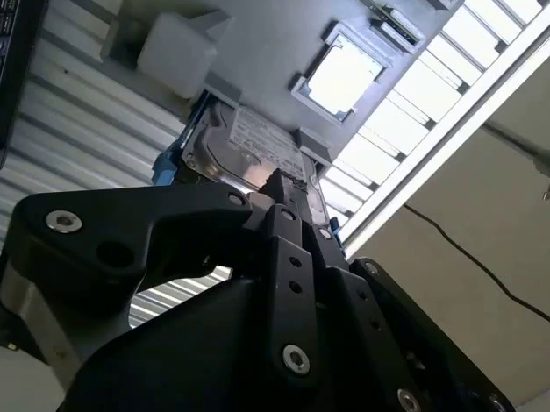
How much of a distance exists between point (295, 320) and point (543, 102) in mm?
1331

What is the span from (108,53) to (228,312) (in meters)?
0.267

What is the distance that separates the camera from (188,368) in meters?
0.062

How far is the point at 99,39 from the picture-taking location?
0.911ft

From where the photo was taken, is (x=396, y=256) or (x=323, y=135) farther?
(x=396, y=256)

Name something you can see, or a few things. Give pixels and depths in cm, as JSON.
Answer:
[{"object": "disk", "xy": [248, 153], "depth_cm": 21.7}]

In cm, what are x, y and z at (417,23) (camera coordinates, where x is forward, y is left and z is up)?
(26.6, -11.1, 14.2)

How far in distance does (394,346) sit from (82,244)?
7.2 centimetres

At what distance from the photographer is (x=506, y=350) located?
5.903ft

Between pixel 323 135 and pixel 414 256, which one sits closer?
pixel 323 135

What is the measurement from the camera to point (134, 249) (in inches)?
2.94

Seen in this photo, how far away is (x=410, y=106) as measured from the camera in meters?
0.312

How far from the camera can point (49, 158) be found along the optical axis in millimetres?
332

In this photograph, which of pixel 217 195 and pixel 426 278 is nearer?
pixel 217 195

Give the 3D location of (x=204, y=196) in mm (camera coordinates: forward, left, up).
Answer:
(105, 21, 3)

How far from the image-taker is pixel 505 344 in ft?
5.802

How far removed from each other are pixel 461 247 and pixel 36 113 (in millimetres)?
1438

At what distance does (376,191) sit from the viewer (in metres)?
0.361
